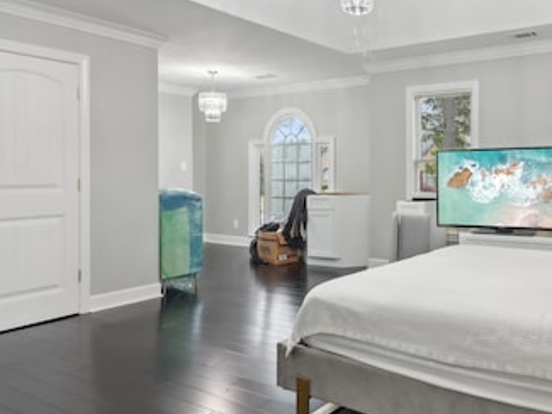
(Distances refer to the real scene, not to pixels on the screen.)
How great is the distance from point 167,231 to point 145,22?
78.4 inches

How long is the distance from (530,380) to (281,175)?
674 centimetres

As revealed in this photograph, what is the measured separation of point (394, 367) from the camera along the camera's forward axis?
6.46 feet

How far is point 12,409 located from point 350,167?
208 inches

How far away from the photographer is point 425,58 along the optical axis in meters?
5.35

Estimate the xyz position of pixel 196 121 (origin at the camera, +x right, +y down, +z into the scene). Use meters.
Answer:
(-1.31, -1.51, 9.12)

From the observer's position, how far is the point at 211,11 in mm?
4191

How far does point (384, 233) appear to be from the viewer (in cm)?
589

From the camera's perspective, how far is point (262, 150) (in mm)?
8393

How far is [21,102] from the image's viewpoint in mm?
4293

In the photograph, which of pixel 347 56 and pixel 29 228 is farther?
pixel 347 56

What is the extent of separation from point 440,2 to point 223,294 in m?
3.51

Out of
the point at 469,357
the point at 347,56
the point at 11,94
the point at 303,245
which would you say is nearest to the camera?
the point at 469,357

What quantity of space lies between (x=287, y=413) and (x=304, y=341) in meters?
0.45

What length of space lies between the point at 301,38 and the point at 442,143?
77.5 inches

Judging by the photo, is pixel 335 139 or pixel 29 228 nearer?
pixel 29 228

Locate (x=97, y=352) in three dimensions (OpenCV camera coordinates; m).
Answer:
(-1.13, 0.95, 3.65)

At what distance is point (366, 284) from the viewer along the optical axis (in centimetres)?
227

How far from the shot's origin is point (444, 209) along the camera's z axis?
4858 millimetres

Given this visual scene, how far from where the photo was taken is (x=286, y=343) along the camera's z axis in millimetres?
2350

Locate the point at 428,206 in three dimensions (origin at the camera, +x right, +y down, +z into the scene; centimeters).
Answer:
(164, -1, 515)

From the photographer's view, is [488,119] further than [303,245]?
No

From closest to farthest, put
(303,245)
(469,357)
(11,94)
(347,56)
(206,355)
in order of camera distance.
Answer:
(469,357) → (206,355) → (11,94) → (347,56) → (303,245)
